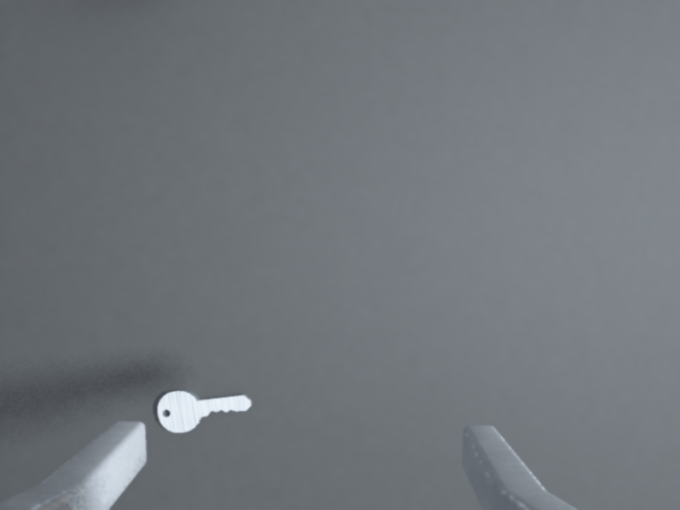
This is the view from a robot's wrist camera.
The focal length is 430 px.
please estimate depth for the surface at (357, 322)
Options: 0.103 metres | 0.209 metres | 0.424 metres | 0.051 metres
0.209 metres

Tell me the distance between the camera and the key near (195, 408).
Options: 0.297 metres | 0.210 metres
0.210 metres

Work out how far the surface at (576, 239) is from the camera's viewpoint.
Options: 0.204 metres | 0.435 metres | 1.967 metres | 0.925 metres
0.204 metres

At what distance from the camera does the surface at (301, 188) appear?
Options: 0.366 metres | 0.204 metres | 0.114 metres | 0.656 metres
0.204 metres

